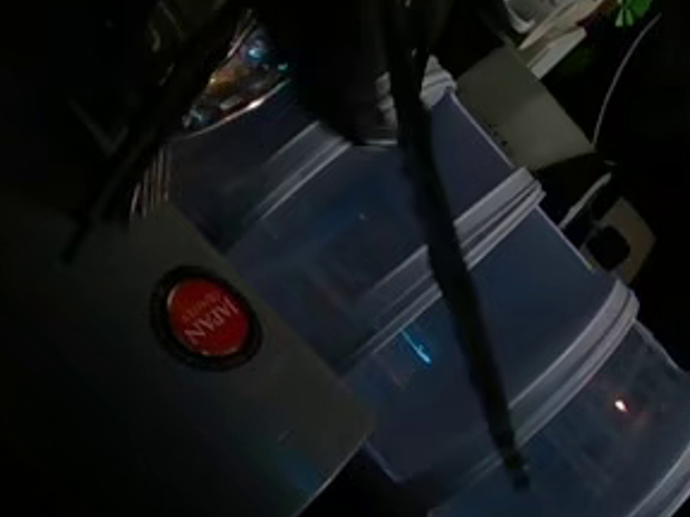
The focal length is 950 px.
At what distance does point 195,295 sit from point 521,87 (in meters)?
0.573

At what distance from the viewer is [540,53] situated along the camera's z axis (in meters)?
1.109

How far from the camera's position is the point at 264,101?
1.772ft

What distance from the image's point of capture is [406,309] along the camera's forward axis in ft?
1.948

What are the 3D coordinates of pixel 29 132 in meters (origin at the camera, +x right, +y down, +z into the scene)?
(-0.123, -0.049, 0.387)

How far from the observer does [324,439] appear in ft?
1.361

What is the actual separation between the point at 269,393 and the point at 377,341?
190mm

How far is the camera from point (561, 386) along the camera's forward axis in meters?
0.574

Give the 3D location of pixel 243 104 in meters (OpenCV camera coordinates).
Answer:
(-0.055, -0.082, 0.522)

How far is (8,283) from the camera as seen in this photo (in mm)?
375

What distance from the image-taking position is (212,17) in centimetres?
39.0

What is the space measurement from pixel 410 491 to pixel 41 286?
0.294 m

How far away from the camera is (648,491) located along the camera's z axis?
1.848ft

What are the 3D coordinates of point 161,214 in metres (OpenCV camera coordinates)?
(-0.076, -0.018, 0.407)

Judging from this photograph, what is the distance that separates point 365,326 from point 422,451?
84 millimetres

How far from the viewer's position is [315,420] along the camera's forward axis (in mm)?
418

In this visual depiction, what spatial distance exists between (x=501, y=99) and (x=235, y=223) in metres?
0.398
